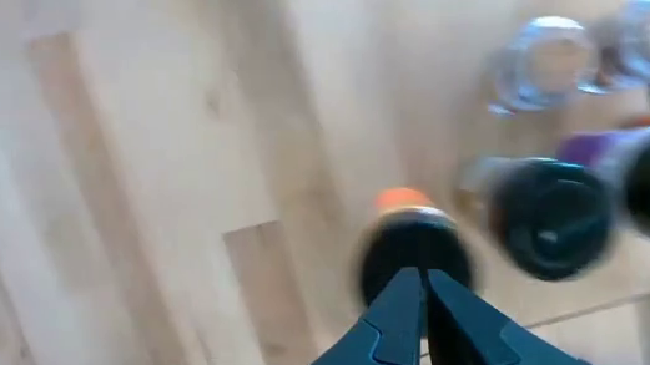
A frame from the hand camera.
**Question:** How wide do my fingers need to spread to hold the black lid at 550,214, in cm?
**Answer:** 4.1 cm

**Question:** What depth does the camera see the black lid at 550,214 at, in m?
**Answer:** 0.143 m

